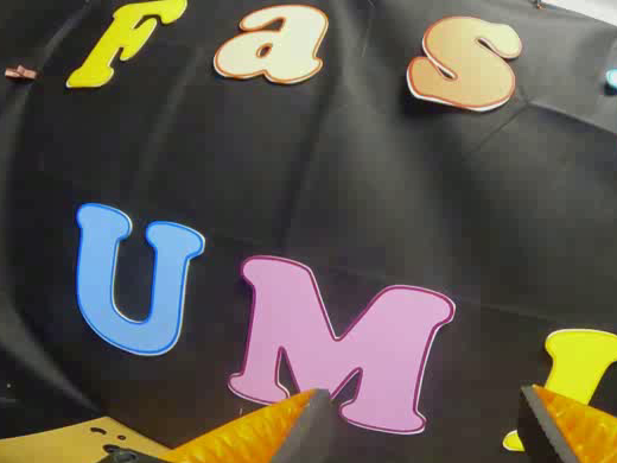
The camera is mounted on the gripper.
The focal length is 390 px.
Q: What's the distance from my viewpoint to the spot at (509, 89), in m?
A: 0.551 m.
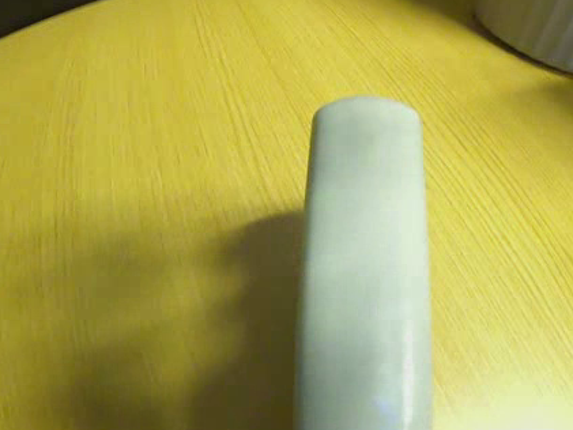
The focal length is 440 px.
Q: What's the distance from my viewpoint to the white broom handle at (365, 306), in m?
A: 0.109 m.
